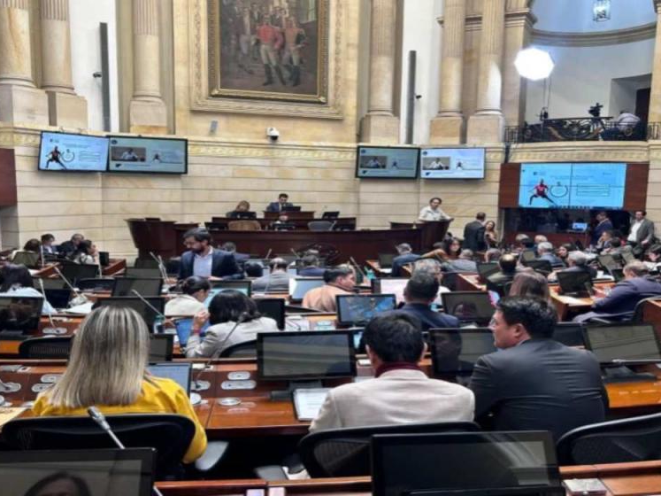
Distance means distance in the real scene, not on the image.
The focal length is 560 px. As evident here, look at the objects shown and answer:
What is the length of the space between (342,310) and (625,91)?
16330 mm

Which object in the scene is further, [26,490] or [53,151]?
[53,151]

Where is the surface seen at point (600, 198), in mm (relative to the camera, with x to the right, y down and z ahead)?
(6453, -1174, 13241)

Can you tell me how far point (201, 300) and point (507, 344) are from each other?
2987 mm

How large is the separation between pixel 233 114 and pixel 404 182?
15.7ft

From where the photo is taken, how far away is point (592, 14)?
56.0 ft

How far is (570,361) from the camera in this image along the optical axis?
2.48 metres

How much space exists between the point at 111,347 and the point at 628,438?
2.01 metres

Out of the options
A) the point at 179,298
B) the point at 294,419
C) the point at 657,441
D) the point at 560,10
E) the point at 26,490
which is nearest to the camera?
the point at 26,490

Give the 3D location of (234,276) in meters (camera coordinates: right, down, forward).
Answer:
(-1.15, 0.35, 6.86)

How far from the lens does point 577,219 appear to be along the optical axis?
48.4ft

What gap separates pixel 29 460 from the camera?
162 cm

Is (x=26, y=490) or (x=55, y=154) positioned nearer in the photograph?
(x=26, y=490)

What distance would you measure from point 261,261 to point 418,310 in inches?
202

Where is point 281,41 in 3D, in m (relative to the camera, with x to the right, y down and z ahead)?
(-1.23, -5.25, 14.36)

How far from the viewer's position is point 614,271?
720 centimetres

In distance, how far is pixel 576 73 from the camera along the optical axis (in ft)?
57.3

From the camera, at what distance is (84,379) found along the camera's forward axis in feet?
6.98

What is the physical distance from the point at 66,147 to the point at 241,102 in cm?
428

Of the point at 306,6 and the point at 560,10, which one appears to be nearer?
the point at 306,6

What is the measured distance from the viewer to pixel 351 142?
50.0ft

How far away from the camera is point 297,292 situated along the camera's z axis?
5.89 metres

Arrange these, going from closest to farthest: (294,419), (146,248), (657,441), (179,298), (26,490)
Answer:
(26,490), (657,441), (294,419), (179,298), (146,248)
